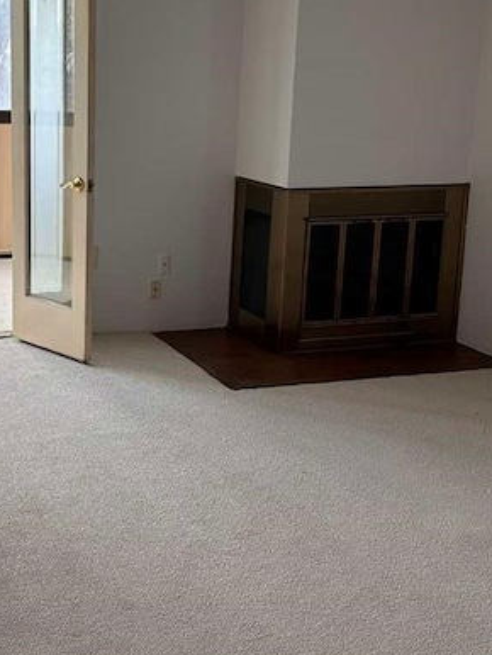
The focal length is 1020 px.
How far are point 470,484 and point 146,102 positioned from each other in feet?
8.85

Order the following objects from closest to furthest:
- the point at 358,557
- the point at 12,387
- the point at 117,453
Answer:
the point at 358,557, the point at 117,453, the point at 12,387

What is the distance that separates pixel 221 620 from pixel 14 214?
9.74 ft

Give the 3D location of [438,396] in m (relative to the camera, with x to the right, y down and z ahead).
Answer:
(0.87, 0.31, 4.76)

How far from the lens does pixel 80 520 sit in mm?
3273

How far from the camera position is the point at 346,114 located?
515 cm

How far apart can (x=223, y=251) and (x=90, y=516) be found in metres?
2.66

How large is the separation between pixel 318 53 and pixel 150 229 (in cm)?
129

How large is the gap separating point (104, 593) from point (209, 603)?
30 centimetres

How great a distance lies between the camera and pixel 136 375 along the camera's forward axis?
4.79 meters

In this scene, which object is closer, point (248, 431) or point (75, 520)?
point (75, 520)

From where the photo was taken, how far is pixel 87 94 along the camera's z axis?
4.70 metres

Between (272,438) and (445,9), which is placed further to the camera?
(445,9)

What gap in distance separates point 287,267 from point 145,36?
1418 millimetres

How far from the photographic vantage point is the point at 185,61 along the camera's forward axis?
17.6 ft

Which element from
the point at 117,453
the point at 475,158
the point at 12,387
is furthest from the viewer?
the point at 475,158

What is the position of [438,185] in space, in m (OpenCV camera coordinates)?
(1.01, -0.75, 5.49)

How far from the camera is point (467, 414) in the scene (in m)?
4.51

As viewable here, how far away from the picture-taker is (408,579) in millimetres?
3053

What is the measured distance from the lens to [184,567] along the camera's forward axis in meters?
3.02

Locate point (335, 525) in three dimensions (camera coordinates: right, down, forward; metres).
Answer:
(0.28, 0.64, 3.36)

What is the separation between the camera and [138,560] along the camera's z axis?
3037 millimetres

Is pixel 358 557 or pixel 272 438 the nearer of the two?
pixel 358 557
